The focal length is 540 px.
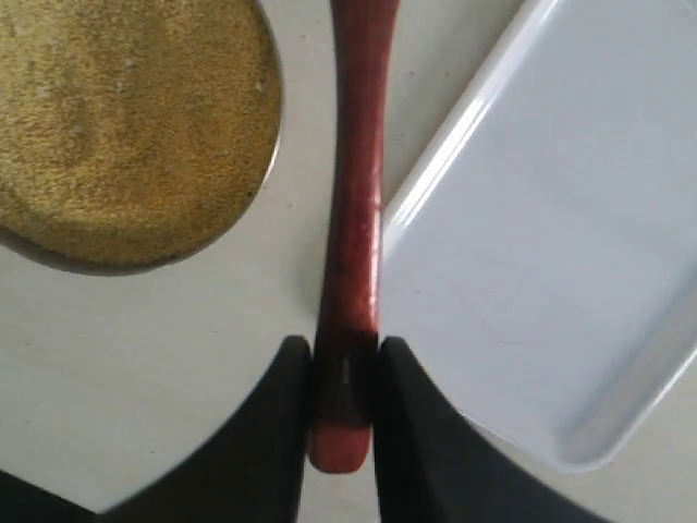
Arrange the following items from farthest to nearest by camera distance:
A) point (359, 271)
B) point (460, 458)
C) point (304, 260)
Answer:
point (304, 260), point (359, 271), point (460, 458)

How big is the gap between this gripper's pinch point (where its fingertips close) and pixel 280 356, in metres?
0.020

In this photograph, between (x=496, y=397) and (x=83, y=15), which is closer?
(x=83, y=15)

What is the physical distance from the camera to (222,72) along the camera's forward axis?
0.725 ft

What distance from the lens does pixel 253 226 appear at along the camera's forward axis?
0.967 ft

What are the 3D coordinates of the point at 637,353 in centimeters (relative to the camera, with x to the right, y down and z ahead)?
(17.1, 6.7, 31.7)

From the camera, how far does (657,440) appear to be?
32.9cm

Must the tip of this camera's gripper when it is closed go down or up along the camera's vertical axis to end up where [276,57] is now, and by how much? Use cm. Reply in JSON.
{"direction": "up", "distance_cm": 10.4}

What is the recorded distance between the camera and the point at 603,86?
0.939 ft

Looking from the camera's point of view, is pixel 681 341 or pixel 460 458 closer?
pixel 460 458

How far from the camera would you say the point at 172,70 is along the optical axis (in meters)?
0.227

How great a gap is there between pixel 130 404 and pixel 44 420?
0.050 metres

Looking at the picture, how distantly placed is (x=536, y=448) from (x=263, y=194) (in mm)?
221

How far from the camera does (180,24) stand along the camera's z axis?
22.0cm

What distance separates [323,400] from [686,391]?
30.5 centimetres

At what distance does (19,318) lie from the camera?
0.986 ft

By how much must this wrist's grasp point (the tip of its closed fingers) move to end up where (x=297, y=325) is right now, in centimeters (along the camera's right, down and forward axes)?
(-2.7, 1.8, 18.8)

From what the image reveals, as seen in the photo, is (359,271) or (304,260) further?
(304,260)

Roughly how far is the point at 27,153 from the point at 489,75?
219 millimetres

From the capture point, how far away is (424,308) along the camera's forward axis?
1.008 feet

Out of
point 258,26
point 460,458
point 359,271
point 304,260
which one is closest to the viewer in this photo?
point 460,458

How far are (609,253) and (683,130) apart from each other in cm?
7.6

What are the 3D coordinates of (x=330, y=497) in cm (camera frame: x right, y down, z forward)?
(-0.9, 15.9, 33.2)

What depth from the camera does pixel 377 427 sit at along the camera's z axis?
105 mm

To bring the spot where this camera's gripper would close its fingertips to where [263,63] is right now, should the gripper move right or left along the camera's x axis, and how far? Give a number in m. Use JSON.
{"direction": "left", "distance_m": 0.033}

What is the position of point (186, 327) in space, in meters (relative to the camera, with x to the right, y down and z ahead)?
(-0.090, 0.051, 0.306)

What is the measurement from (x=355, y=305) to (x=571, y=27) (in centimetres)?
24.0
